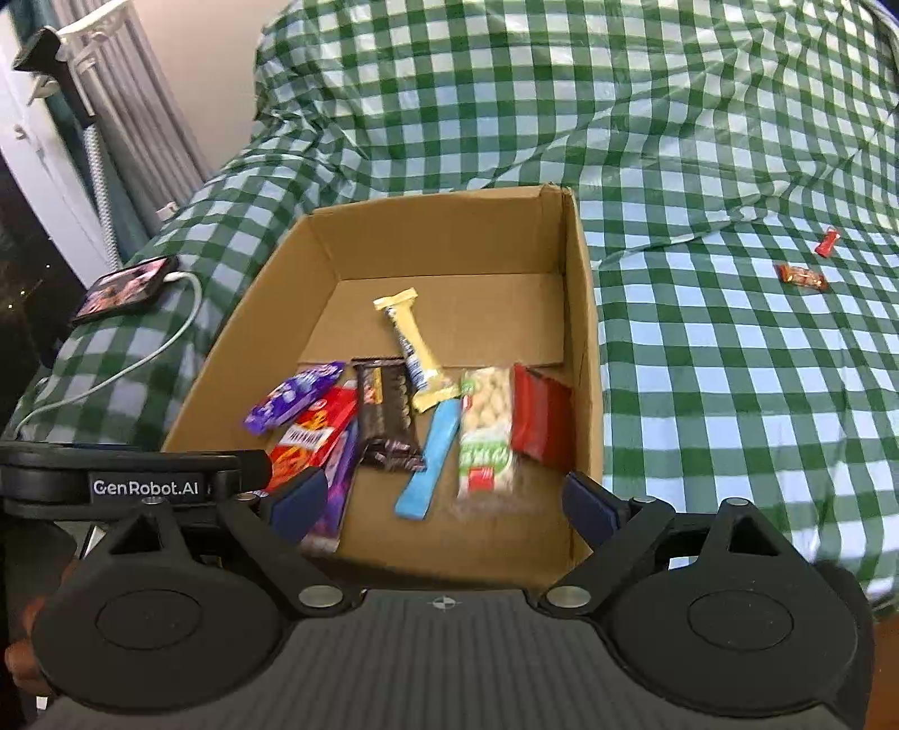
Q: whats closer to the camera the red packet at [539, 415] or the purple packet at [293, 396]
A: red packet
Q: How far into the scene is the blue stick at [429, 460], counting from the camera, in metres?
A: 0.311
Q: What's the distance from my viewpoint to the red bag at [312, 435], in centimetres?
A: 33.4
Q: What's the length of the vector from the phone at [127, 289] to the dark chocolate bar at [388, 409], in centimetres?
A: 31.0
